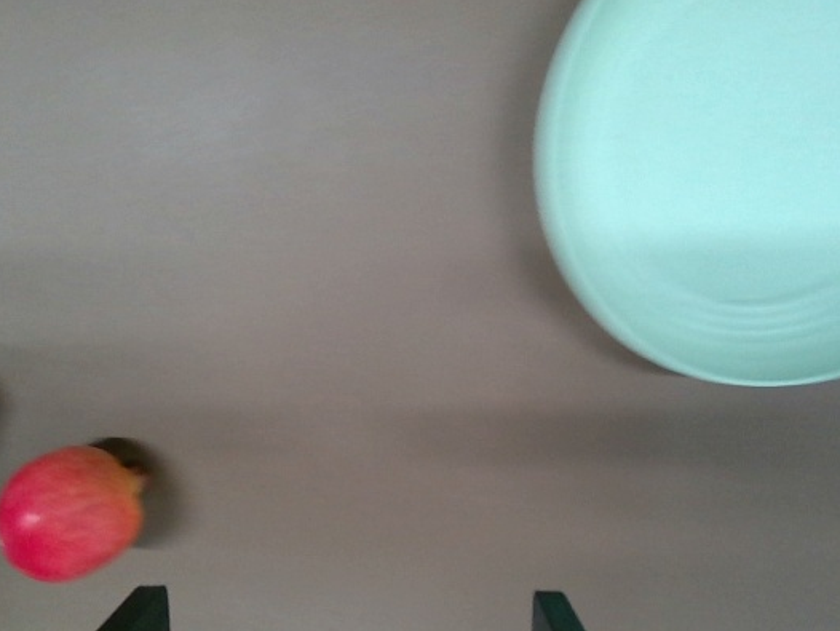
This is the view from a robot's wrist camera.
1. To push the pomegranate off the nearer of the photo's left and right edges, which side of it do I poke, right or left?
right
2. From the wrist camera's view, which side of the pomegranate faces away from the gripper: right or left?
left
